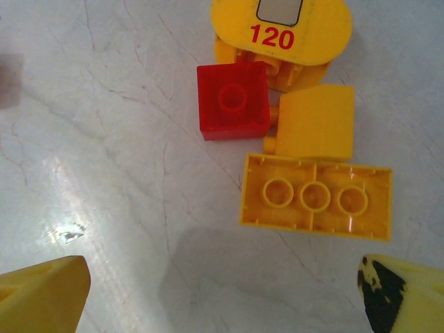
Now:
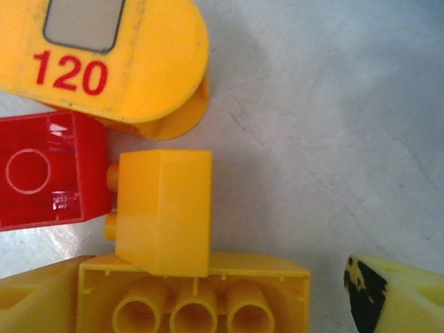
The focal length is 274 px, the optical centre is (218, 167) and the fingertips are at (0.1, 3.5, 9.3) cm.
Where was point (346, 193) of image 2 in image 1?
[422, 133]
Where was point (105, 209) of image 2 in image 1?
[266, 132]
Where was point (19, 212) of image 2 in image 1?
[222, 122]
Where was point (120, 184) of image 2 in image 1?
[280, 114]
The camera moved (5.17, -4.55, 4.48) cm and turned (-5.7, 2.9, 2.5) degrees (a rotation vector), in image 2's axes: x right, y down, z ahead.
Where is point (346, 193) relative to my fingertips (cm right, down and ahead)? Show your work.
In image 1: (422, 133)
Lens distortion: small
Corrected for the turn = (422, 133) rotated by (5.7, -2.9, -2.5) degrees = (403, 98)
Parallax in y = 98 − 193 = -95 px
Pixels from centre = 98 − 167 = -69 px
Depth = (focal length × move down − pixels from centre × move ahead) / parallax = (274 × (-4.55) − (-69) × 4.48) / (-95) = (-1246.7 − (-309.12)) / (-95) = -937.58 / (-95) = 9.9 cm
Right of the camera = (x − centre x) × depth / focal length = (346 − 218) × 9.9 / 274 = 4.6 cm
Down from the camera = (y − centre y) × depth / focal length = (193 − 167) × 9.9 / 274 = 0.9 cm
From the fingertips = (right, down, depth) − fingertips = (4.6, 0.9, 9.9) − (0.1, 3.5, 9.3) = (4.5, -2.6, 0.6) cm
If I closed now, would that point be between the fingertips? no
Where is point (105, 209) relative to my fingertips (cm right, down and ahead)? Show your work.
In image 1: (266, 132)
Lens distortion: small
Corrected for the turn = (266, 132) rotated by (5.7, -2.9, -2.5) degrees = (250, 102)
Parallax in x = 250 − 105 = 145 px
Pixels from centre = 250 − 218 = 32 px
Depth = (focal length × move right − pixels from centre × move ahead) / parallax = (274 × 5.17 − 32 × 4.48) / 145 = (1416.58 − 143.36) / 145 = 1273.22 / 145 = 8.8 cm
Right of the camera = (x − centre x) × depth / focal length = (105 − 218) × 8.8 / 274 = -3.6 cm
Down from the camera = (y − centre y) × depth / focal length = (209 − 167) × 8.8 / 274 = 1.3 cm
From the fingertips = (right, down, depth) − fingertips = (-3.6, 1.3, 8.8) − (0.1, 3.5, 9.3) = (-3.7, -2.2, -0.5) cm
If I closed now, would that point be between the fingertips? no
